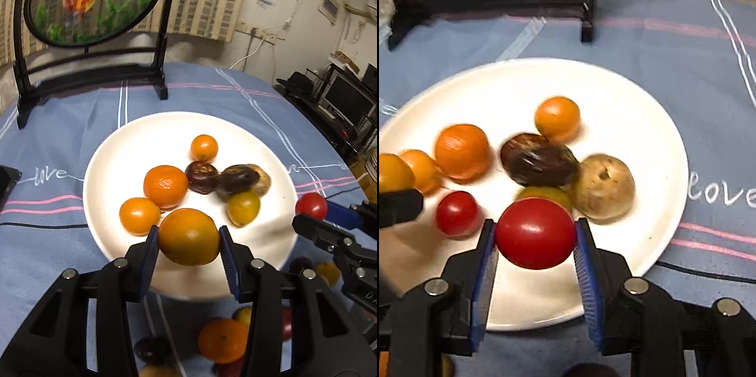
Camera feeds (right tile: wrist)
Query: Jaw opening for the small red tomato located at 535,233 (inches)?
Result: Probably around 1.1 inches.
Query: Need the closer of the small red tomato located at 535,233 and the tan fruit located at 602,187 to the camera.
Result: The closer one is the small red tomato.
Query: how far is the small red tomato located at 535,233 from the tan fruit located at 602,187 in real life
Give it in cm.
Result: Estimated: 9.8 centimeters.
